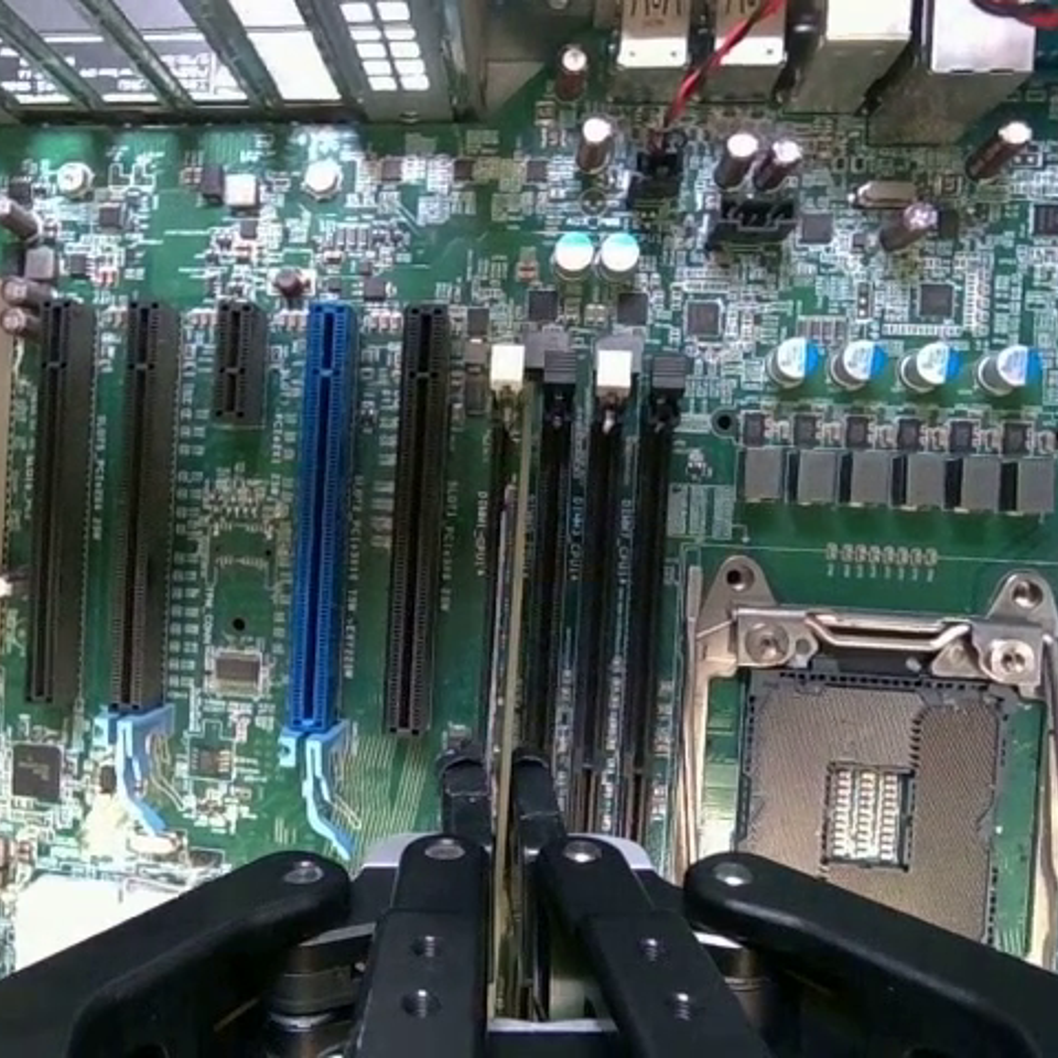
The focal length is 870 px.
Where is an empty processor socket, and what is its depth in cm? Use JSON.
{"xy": [869, 772], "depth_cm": 17.5}
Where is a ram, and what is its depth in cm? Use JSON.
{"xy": [501, 598], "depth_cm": 18.3}
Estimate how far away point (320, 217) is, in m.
0.191
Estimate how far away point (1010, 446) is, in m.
0.173
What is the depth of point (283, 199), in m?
0.192
